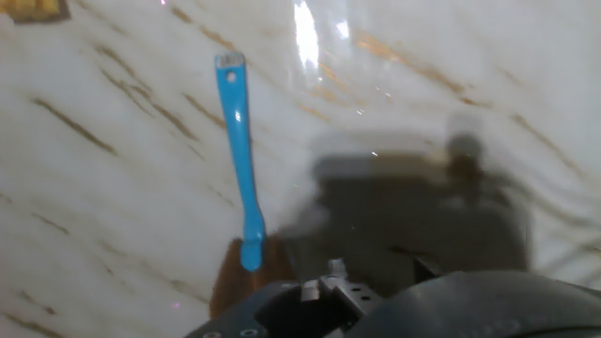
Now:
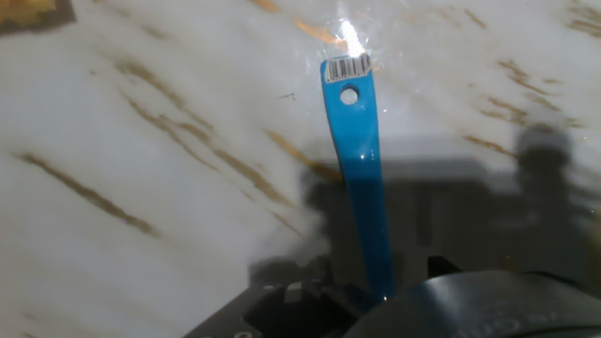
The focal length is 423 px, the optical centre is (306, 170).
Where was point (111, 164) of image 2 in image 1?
[89, 108]
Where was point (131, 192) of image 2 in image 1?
[101, 126]
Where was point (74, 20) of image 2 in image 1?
[70, 18]
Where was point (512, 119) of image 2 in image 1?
[325, 96]
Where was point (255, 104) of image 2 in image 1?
[178, 77]
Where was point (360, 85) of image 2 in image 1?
[236, 71]
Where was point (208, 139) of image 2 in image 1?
[149, 96]
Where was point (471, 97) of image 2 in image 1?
[302, 81]
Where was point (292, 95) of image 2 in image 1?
[199, 73]
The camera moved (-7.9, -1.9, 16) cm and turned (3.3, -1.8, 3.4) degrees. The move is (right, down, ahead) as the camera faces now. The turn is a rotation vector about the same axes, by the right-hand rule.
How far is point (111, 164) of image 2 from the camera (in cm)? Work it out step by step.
Match in image 1: (89, 108)
Lens distortion: small
With the camera's turn undone = (89, 108) rotated by (-3.3, 1.8, -3.4) degrees = (104, 146)
Shift in y = 146 - 164 = -18 px
Pixels from centre = 146 - 170 = -24 px
Depth = (focal length * move down - pixels from centre * move ahead) / shift = (423 * (-1.9) - (-24) * 16) / (-18) = (-803.7 - (-384)) / (-18) = -419.7 / (-18) = 23.3 cm
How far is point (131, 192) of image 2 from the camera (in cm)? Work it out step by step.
Match in image 1: (101, 126)
Lens distortion: small
With the camera's turn undone = (101, 126) rotated by (-3.3, 1.8, -3.4) degrees = (116, 163)
Shift in y = 163 - 192 = -29 px
Pixels from centre = 163 - 170 = -7 px
Depth = (focal length * move down - pixels from centre * move ahead) / shift = (423 * (-1.9) - (-7) * 16) / (-29) = (-803.7 - (-112)) / (-29) = -691.7 / (-29) = 23.9 cm
